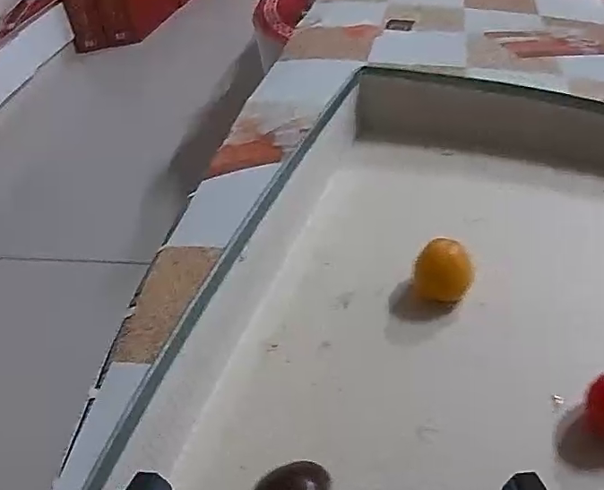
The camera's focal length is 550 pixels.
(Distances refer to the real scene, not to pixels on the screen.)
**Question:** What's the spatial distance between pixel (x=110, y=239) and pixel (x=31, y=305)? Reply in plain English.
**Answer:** My estimate is 0.229 metres.

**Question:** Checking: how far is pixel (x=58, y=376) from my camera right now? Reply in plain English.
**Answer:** About 0.935 metres.

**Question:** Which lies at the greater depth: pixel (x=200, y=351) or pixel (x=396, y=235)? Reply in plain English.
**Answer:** It's pixel (x=396, y=235).

